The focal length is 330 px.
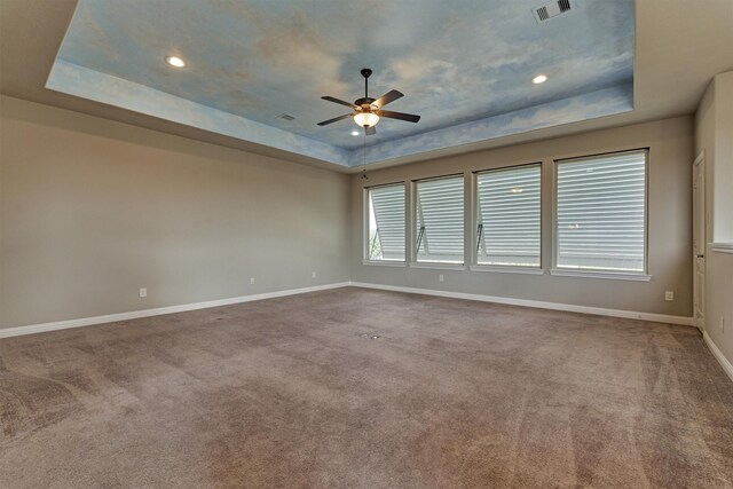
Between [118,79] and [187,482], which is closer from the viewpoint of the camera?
[187,482]

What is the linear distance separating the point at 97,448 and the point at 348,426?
140 cm

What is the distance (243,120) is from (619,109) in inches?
217

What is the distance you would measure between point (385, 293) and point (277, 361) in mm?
4098

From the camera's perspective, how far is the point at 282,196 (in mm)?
6910

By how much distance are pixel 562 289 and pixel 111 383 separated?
5.94m

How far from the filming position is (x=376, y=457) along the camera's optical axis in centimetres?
176

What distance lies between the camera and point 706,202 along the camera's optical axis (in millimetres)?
3680

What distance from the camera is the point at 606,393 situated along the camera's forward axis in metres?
2.50

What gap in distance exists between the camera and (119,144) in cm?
479

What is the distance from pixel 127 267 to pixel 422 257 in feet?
17.5

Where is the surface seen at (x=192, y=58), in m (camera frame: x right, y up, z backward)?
(-1.93, 2.06, -3.67)

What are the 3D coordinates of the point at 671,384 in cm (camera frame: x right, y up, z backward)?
(245, -112, -265)

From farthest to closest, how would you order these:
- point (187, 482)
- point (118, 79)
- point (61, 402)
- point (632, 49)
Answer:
point (118, 79)
point (632, 49)
point (61, 402)
point (187, 482)

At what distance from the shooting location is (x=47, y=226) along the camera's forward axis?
166 inches

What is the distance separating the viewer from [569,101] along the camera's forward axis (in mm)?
4742

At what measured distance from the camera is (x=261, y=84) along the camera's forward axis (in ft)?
14.0

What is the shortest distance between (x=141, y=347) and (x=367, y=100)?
144 inches

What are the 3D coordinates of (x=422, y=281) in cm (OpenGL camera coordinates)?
(120, -79, -718)

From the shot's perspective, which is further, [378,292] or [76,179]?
[378,292]

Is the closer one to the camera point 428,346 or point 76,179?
point 428,346

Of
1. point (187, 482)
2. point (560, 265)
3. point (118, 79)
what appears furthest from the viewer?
point (560, 265)

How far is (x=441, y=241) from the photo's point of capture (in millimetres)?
6961
